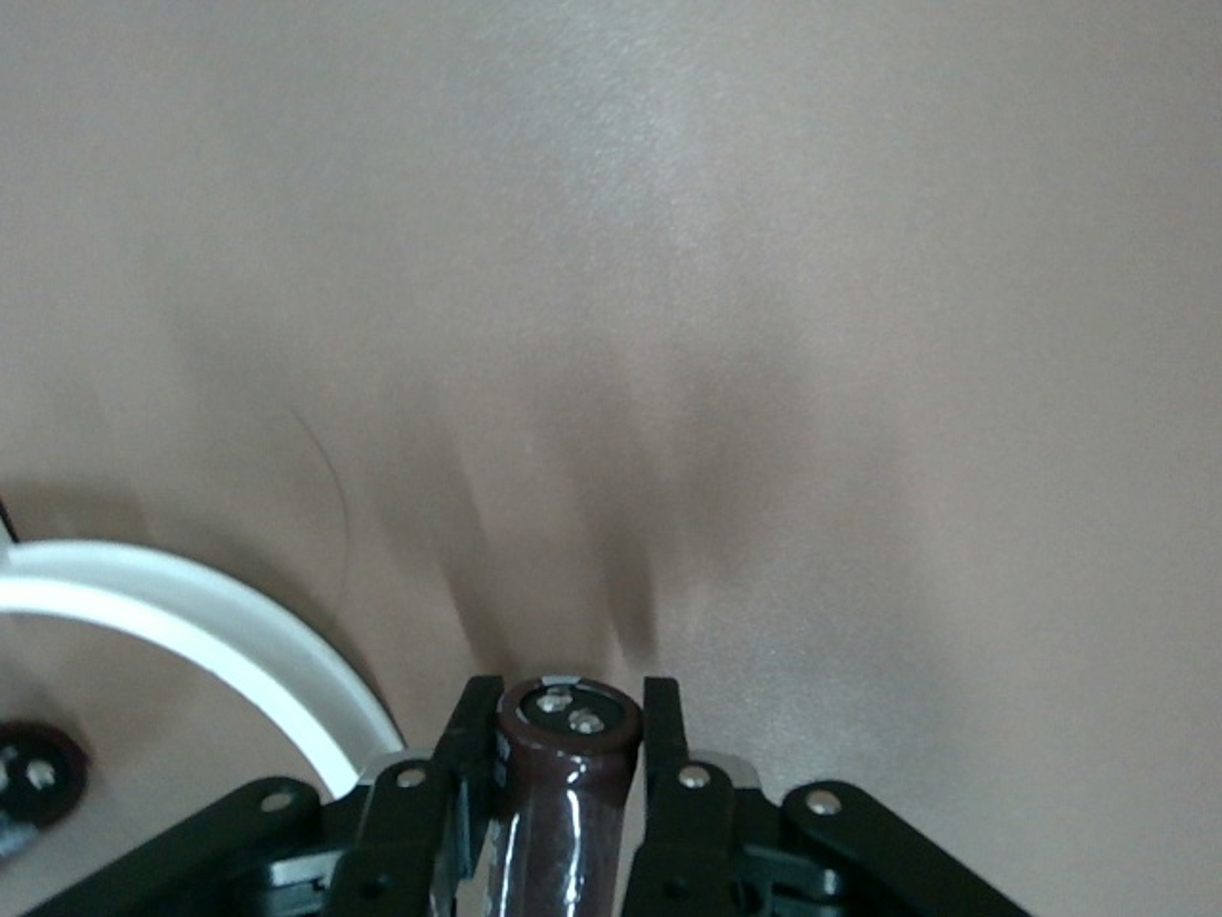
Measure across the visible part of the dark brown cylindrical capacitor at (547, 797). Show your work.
Actual size ≈ 2.3 cm
Endpoints: (500, 795), (624, 801)
Apparent size = √((624 − 500)² + (801 − 795)²) = 124 px
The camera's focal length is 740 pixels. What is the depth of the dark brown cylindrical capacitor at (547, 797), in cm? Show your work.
Depth = focal length × actual size ÷ apparent size = 740 × 2.3 ÷ 124 = 13.7 cm
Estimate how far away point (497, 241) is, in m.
0.161
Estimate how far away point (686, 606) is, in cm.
17.5
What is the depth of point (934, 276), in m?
0.158
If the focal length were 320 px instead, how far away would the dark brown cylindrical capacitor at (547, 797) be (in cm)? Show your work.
Depth = focal length × actual size ÷ apparent size = 320 × 2.3 ÷ 124 = 5.9 cm
